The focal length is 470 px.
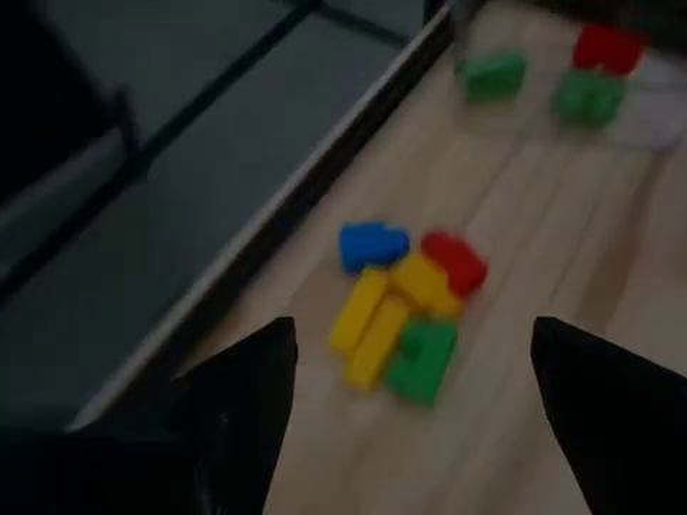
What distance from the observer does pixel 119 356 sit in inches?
52.24

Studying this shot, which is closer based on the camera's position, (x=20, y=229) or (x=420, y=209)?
(x=420, y=209)

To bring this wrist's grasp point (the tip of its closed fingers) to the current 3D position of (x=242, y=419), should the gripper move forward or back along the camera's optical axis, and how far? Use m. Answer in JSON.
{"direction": "back", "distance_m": 0.034}

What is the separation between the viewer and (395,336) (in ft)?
1.184

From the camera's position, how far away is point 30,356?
4.473ft

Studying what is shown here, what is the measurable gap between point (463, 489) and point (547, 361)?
0.272 m

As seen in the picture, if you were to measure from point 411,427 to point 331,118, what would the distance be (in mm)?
1395

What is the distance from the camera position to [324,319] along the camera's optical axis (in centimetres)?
39.3

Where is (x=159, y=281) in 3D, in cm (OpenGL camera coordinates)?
(-53.9, -7.0, -141.0)

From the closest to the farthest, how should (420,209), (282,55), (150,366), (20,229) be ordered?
(150,366)
(420,209)
(20,229)
(282,55)

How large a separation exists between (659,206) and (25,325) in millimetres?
1595

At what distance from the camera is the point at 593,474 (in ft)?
0.258

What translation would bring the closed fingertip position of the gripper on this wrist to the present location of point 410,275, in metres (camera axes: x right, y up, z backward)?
(0.035, 0.006, -0.261)

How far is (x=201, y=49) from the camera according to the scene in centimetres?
184.0

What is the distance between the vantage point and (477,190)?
43.4cm

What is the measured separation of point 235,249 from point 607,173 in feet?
1.171

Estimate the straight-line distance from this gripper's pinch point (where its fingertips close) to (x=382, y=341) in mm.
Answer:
257

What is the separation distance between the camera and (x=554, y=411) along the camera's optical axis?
9.2 cm

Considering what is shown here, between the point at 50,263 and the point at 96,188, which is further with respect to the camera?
the point at 96,188

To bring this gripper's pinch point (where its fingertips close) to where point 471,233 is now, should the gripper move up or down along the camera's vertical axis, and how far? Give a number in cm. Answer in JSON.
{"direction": "up", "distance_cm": 4.2}

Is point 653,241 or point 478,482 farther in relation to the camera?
point 653,241

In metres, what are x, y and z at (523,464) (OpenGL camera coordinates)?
(0.130, -0.150, -0.324)

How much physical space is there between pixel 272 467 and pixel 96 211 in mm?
1670

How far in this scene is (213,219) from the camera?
58.13 inches

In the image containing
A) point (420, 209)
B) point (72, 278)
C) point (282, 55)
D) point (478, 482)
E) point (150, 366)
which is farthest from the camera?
point (282, 55)

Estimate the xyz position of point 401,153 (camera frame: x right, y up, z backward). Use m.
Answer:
(0.059, 0.104, -0.465)

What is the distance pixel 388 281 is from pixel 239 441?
0.310 metres
